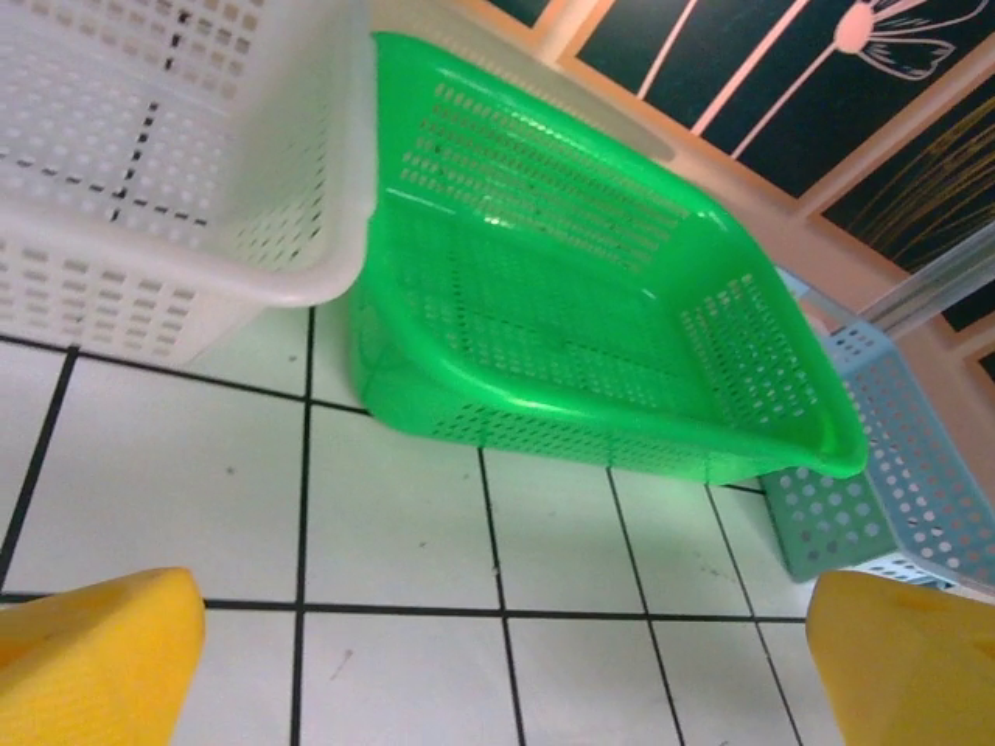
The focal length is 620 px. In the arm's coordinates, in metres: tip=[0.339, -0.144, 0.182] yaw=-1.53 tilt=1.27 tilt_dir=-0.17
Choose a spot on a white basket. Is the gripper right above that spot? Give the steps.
White basket: pixel (188, 143)
Where the gripper would land: below the image
Error right in the image ≈ -0.106 m
Error up in the image ≈ 0.290 m
Image right, in the arm's axes = (cos(yaw), sin(yaw)) = (cos(-1.53), sin(-1.53)) = (0.041, -0.999)
Image up, in the arm's axes = (-sin(yaw), cos(yaw)) = (0.999, 0.041)
Move = error right × image right + error up × image up = -0.106 × (0.041, -0.999) + 0.290 × (0.999, 0.041) = (0.285, 0.118) m
Target = tip + move = (0.339, -0.144) + (0.285, 0.118) = (0.624, -0.026) m
Length of the move = √(0.285² + 0.118²) = 0.308 m
Lined up (within 0.02 m)? 0.308 ≥ 0.02, so no
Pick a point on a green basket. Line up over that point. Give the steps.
Green basket: pixel (557, 302)
Where the gripper would land: below the image
Error right in the image ≈ 0.156 m
Error up in the image ≈ 0.324 m
Image right, in the arm's axes = (cos(yaw), sin(yaw)) = (cos(-1.53), sin(-1.53)) = (0.041, -0.999)
Image up, in the arm's axes = (-sin(yaw), cos(yaw)) = (0.999, 0.041)
Move = error right × image right + error up × image up = 0.156 × (0.041, -0.999) + 0.324 × (0.999, 0.041) = (0.330, -0.143) m
Target = tip + move = (0.339, -0.144) + (0.330, -0.143) = (0.669, -0.287) m
Length of the move = √(0.330² + (-0.143)²) = 0.360 m
Lined up already (within 0.02 m)? 0.360 ≥ 0.02, so no
